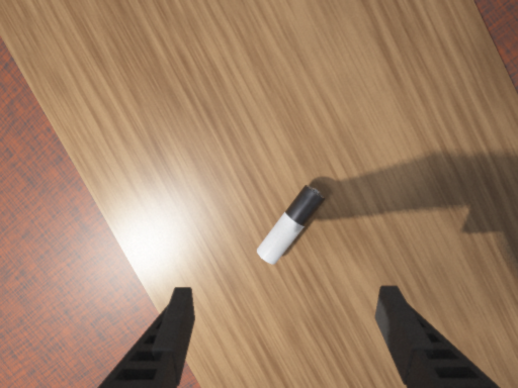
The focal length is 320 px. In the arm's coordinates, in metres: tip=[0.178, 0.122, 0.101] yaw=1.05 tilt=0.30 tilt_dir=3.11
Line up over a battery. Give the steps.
Battery: at (290, 224)
Where the gripper would land: (292, 250)
Offset right in the image ≈ -0.001 m
Offset up in the image ≈ 0.020 m
Image right, in the arm's axes = (cos(yaw), sin(yaw)) = (cos(1.05), sin(1.05)) = (0.498, 0.867)
Image up, in the arm's axes = (-sin(yaw), cos(yaw)) = (-0.867, 0.498)
Move = offset right × image right + offset up × image up = -0.001 × (0.498, 0.867) + 0.020 × (-0.867, 0.498) = (-0.018, 0.009) m
Goal = tip + move = (0.178, 0.122) + (-0.018, 0.009) = (0.160, 0.131) m
Length of the move = √((-0.018)² + 0.009²) = 0.02012 m
Lined up to begin with (within 0.02 m)? 0.02012 ≥ 0.02, so no
